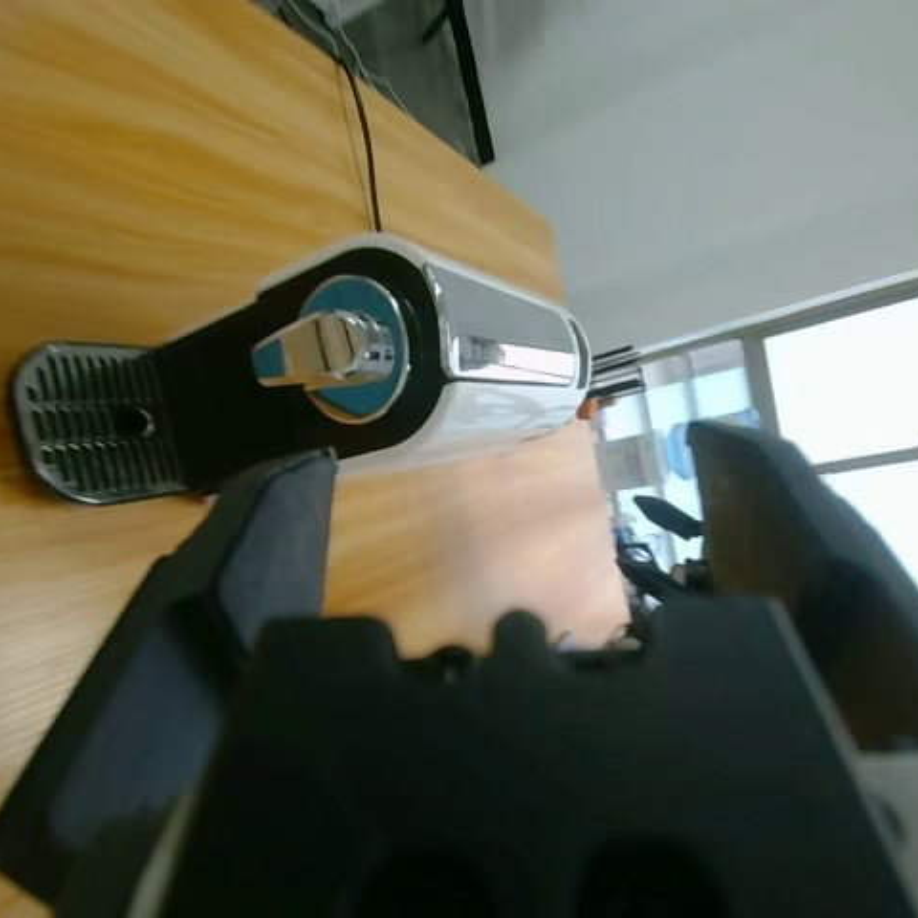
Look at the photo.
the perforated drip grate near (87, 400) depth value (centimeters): 29
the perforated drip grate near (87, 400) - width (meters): 0.07
